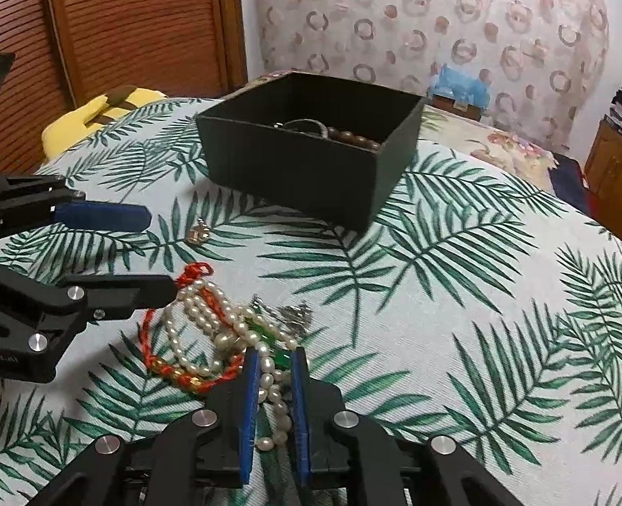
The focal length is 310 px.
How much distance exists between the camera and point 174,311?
14.9 centimetres

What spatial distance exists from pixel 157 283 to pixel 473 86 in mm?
2056

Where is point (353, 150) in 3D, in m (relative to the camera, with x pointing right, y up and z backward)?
(0.022, 0.052, -0.153)

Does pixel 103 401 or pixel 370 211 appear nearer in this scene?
pixel 103 401

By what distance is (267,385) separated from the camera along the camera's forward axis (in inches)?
4.76

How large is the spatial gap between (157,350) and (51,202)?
105 mm

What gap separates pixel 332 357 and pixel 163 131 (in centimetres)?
31.3

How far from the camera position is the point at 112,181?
0.802ft

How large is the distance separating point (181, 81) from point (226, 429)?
1276 millimetres

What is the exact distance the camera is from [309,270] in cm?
17.0

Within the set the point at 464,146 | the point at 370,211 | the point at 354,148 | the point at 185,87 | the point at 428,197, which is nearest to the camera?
the point at 354,148

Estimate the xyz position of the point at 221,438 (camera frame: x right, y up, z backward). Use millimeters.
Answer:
(-22, -46, -67)

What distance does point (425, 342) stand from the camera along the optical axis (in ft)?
0.458

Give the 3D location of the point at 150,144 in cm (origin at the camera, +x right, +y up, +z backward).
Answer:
(-16.9, 12.2, -29.4)

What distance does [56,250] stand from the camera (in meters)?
0.182

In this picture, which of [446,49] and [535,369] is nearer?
[535,369]

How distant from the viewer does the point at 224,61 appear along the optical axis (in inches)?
46.64

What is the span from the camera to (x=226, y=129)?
7.24 inches

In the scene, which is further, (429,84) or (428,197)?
(429,84)

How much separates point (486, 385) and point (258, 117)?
25.0 centimetres

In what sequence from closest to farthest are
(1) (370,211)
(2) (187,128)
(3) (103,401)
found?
1. (3) (103,401)
2. (1) (370,211)
3. (2) (187,128)

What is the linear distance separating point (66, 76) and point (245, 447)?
1.015 metres

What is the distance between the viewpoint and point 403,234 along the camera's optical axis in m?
0.191
